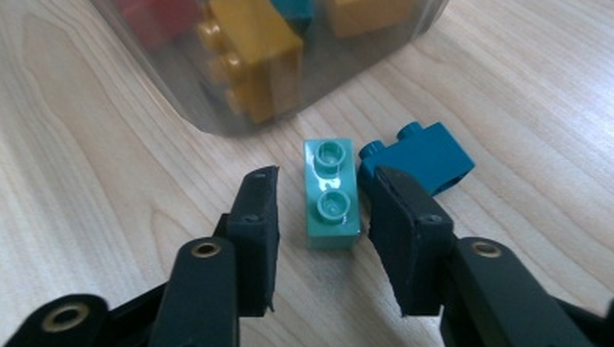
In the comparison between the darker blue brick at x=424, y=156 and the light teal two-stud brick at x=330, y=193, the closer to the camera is the light teal two-stud brick.
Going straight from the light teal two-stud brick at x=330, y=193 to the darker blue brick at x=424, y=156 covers 1.6 in.
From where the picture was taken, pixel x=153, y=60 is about 3.5 in away.
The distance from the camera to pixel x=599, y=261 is 4.4 in.
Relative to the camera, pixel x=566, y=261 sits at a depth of 4.4 in.
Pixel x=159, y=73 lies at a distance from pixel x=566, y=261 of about 5.5 in.
